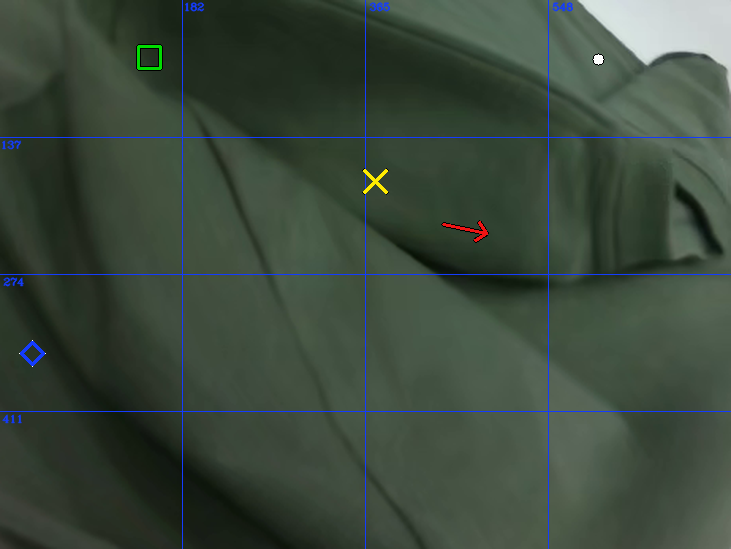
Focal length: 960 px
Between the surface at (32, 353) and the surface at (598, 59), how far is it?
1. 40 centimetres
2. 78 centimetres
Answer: 1. 40 centimetres
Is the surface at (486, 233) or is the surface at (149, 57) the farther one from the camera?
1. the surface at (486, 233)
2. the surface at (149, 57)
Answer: 1. the surface at (486, 233)
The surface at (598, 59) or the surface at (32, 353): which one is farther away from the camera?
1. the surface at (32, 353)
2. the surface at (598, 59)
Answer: 2. the surface at (598, 59)
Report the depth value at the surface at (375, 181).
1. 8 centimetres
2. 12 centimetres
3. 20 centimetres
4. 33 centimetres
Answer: 4. 33 centimetres
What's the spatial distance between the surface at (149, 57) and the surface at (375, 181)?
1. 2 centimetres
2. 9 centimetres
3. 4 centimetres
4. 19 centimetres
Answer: 2. 9 centimetres
